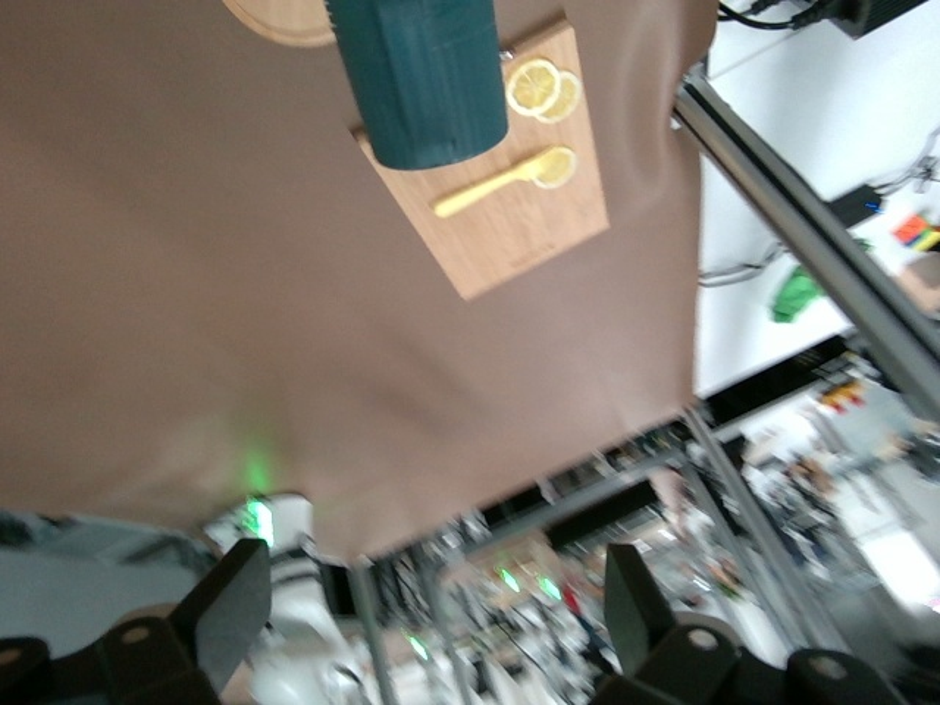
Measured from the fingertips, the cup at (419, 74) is 20.0 cm away.
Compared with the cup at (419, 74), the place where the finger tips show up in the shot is lower.
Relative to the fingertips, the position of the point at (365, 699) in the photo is lower.
